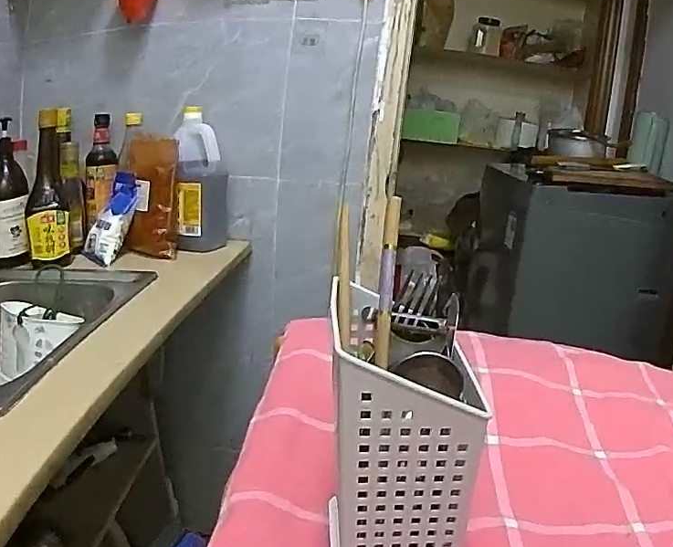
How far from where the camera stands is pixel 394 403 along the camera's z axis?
244 millimetres

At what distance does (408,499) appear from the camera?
0.263m

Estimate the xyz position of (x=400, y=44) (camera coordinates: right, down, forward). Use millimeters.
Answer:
(97, -414, 943)

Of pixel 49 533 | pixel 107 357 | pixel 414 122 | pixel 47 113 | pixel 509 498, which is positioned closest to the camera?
pixel 509 498

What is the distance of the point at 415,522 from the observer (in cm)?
26.9

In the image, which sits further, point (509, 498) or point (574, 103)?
point (574, 103)

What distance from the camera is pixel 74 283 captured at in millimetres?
818

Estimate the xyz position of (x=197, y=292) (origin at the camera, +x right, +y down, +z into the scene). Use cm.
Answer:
(-19.8, 2.2, 78.1)

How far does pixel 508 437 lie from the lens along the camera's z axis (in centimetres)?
45.2

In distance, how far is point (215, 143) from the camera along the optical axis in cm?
94.3

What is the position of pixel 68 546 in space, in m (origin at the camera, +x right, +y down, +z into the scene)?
(-0.444, 0.396, 0.733)

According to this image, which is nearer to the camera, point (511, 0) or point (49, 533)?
point (49, 533)

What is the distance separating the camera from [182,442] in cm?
119.1

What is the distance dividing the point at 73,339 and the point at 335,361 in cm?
46.8

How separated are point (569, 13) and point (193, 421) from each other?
2094mm

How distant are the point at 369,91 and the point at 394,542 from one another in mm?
833

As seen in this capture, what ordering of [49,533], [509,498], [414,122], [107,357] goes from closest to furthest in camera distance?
[509,498] < [107,357] < [49,533] < [414,122]

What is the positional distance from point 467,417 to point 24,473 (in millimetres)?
353

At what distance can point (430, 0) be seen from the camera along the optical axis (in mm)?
2065

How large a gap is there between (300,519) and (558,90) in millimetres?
2225

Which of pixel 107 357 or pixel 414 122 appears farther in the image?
pixel 414 122

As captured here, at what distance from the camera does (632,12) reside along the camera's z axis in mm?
1796

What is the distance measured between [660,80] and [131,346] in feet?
5.911
